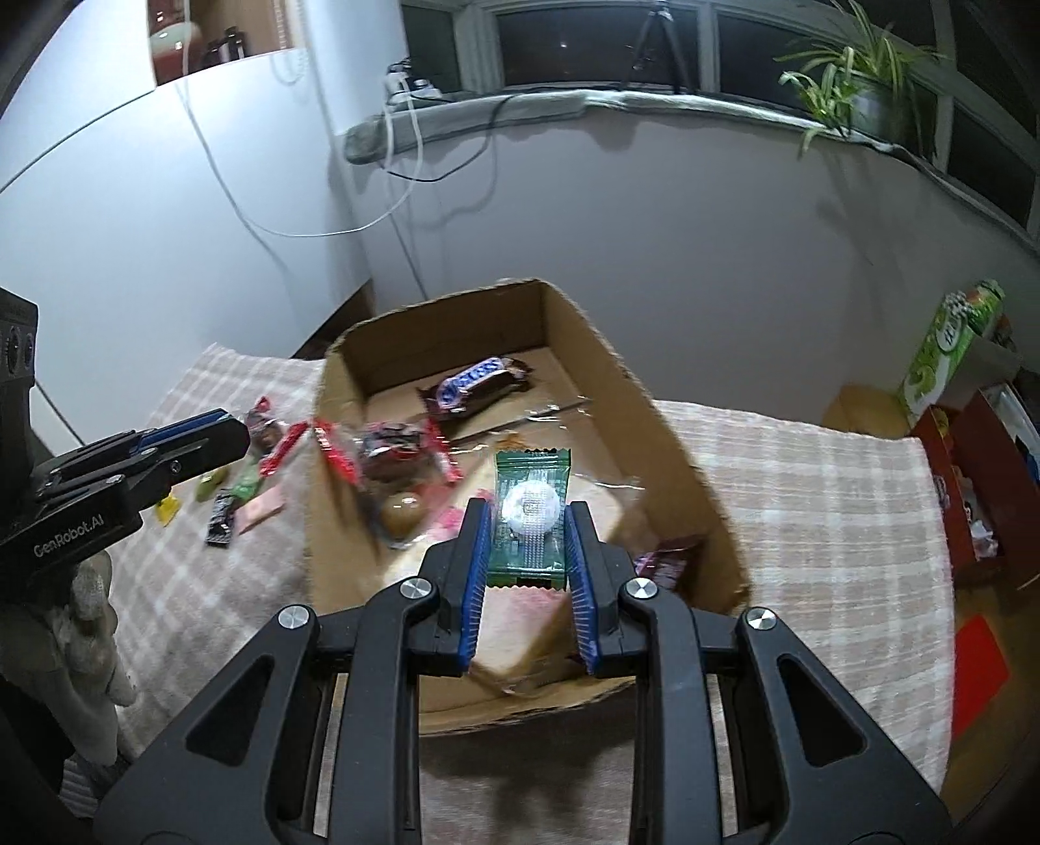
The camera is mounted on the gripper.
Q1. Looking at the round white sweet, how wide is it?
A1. 0.7 in.

